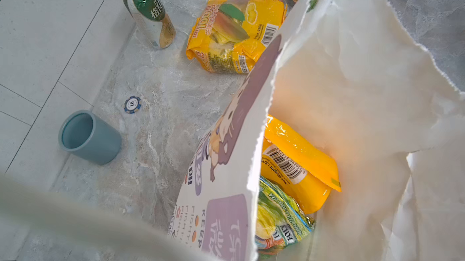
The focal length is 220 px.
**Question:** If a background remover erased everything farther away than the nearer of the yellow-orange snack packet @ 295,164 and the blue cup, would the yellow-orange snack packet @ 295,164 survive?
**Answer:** yes

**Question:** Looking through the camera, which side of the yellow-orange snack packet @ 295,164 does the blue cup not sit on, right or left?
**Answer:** right

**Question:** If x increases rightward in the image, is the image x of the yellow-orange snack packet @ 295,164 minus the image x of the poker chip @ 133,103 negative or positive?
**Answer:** positive

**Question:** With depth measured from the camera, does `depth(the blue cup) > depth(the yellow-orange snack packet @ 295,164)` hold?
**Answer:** yes

